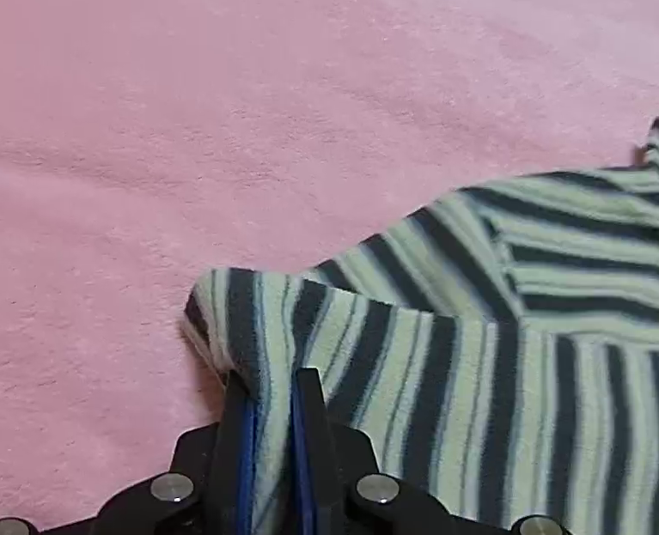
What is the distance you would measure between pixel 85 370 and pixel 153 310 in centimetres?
2.5

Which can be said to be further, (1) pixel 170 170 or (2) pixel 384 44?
(2) pixel 384 44

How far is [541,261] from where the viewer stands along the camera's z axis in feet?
0.546

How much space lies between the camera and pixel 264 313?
0.443 ft

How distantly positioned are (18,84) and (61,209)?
3.01 inches

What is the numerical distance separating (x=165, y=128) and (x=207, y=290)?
7.4cm

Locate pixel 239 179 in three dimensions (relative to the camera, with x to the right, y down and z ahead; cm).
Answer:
(-3.0, -2.9, 17.3)

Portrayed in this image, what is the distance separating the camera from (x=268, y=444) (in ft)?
0.358

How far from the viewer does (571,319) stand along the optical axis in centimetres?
15.6

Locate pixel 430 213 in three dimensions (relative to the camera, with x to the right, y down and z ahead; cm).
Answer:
(3.3, -1.7, 17.1)

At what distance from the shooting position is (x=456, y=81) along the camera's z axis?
0.235m

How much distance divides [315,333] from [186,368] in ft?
0.114

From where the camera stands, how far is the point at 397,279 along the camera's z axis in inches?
6.04

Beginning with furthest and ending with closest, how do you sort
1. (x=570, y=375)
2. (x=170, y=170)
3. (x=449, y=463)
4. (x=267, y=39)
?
(x=267, y=39) → (x=170, y=170) → (x=570, y=375) → (x=449, y=463)

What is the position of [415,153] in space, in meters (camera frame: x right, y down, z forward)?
(0.033, -0.043, 0.197)

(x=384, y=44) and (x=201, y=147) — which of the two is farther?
(x=384, y=44)

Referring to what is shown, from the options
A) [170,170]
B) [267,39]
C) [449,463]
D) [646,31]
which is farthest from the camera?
[646,31]

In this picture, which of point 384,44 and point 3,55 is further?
point 384,44

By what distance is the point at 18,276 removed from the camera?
0.135 m

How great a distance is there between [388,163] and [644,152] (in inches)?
6.18

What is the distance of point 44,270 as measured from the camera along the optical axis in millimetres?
138

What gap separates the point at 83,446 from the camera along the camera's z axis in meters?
0.113
